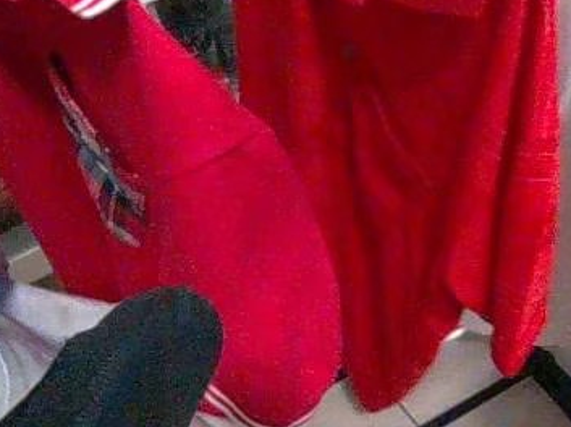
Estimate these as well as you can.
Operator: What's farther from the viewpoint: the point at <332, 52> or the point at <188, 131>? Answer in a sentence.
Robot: The point at <332, 52> is deeper.
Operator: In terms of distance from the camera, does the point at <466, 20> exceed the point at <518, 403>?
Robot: No
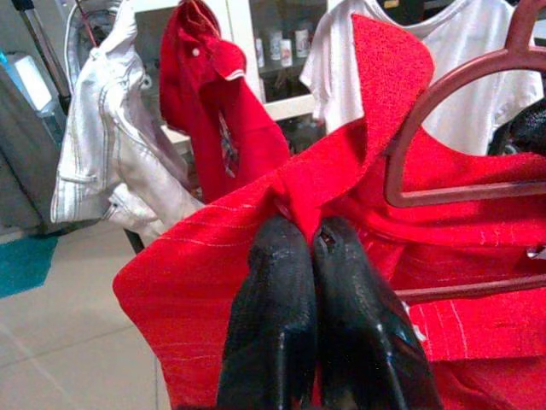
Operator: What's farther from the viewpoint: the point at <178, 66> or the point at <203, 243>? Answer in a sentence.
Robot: The point at <178, 66> is deeper.
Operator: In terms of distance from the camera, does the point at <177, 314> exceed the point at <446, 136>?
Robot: No
